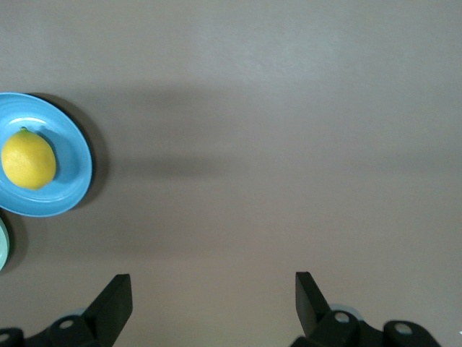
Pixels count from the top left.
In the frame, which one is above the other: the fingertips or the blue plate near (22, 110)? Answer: The blue plate near (22, 110)
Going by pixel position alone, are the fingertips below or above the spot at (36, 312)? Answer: Above
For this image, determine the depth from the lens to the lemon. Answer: 39.4 centimeters
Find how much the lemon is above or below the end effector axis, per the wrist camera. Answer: Up 5.9 centimeters
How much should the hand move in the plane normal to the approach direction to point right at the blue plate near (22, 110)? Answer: Left 30.4 centimeters, up 12.6 centimeters
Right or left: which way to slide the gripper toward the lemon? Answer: Left
